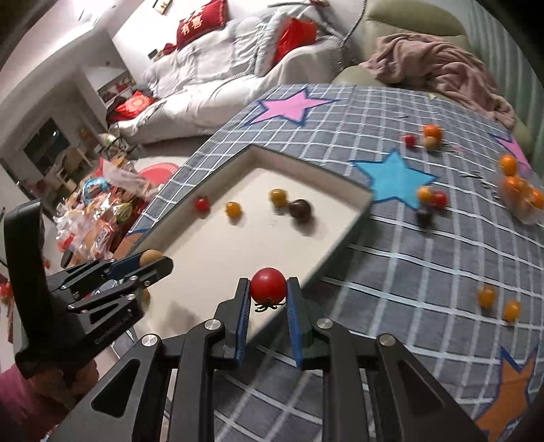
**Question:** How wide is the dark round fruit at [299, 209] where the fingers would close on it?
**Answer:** The width of the dark round fruit at [299, 209] is 25 millimetres.

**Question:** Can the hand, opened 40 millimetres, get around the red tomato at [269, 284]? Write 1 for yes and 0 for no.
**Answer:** 1

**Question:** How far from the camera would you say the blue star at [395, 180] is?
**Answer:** The z-distance from the camera to the blue star at [395, 180] is 233 millimetres.

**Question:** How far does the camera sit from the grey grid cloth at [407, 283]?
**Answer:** Seen from the camera, the grey grid cloth at [407, 283] lies at a depth of 164 millimetres.

